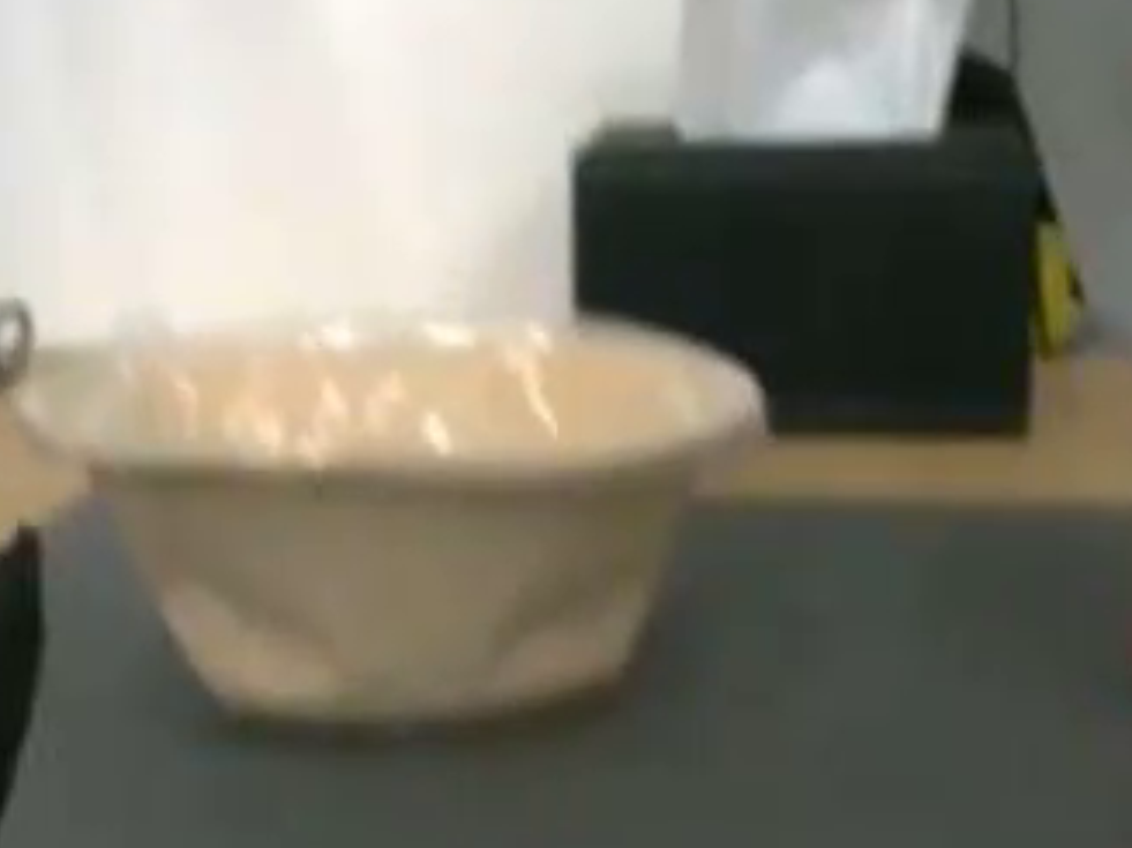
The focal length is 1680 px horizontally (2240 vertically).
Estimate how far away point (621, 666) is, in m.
0.511
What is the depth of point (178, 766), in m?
0.465
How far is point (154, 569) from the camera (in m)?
0.473
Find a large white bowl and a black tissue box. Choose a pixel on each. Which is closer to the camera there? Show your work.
Large white bowl: pixel (379, 520), depth ~ 43.5 cm
Black tissue box: pixel (863, 278), depth ~ 71.7 cm
Compare the depths: 43.5 < 71.7
Closer: large white bowl
